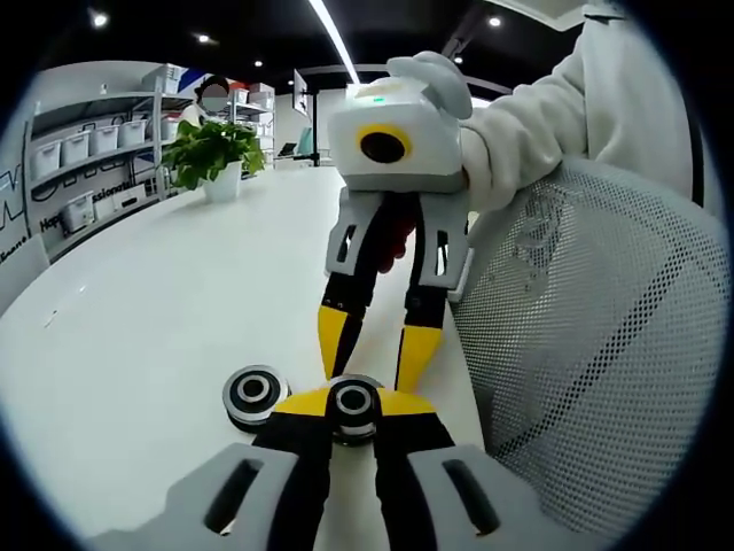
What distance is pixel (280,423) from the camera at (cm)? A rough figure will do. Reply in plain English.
Pixel (280,423) is at a depth of 7 centimetres.
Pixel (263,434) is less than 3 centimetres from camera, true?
no
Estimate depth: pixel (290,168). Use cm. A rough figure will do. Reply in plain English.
The distance from the camera to pixel (290,168) is 178 centimetres.
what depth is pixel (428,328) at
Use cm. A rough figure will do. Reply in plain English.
The depth of pixel (428,328) is 13 centimetres.
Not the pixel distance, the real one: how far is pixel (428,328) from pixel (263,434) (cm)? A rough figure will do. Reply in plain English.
Pixel (263,434) lies at a distance from pixel (428,328) of about 10 centimetres.
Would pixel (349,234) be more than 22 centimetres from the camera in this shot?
no
